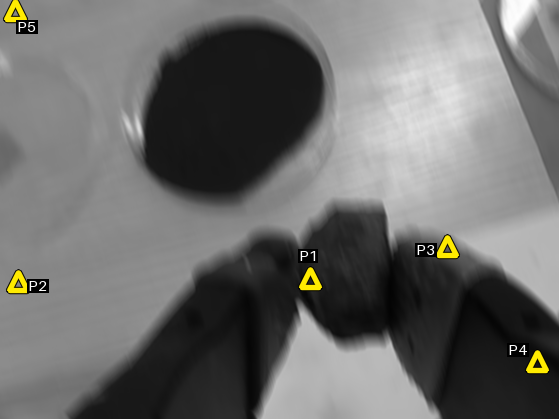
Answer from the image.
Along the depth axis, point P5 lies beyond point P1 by 14.3cm.
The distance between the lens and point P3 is 12.9cm.
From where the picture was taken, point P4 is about 8.7cm away.
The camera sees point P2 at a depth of 23.7cm.
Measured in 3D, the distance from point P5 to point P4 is 27.8cm.
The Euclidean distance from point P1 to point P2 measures 15.4cm.
